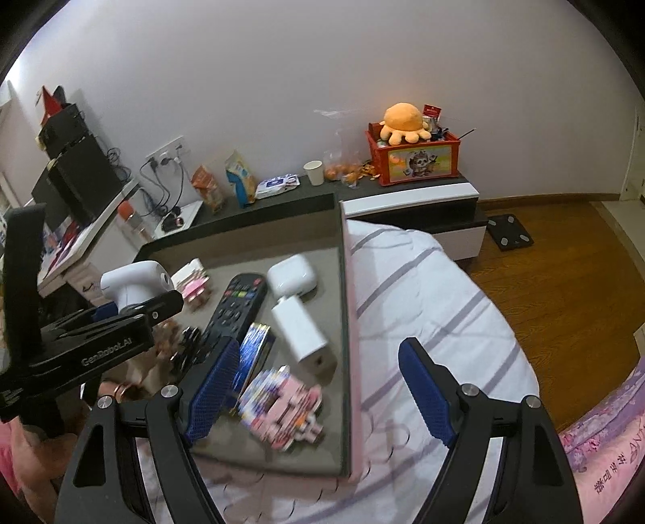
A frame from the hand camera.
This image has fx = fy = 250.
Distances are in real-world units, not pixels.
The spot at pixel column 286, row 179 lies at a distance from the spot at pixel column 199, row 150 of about 434 mm.
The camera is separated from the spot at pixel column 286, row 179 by 1013 mm.
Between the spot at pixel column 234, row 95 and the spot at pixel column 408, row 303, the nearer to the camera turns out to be the spot at pixel column 408, row 303.
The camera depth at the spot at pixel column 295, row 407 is 149 mm.
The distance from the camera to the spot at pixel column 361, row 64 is 677 mm.
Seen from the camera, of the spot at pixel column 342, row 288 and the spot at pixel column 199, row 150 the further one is the spot at pixel column 199, row 150.
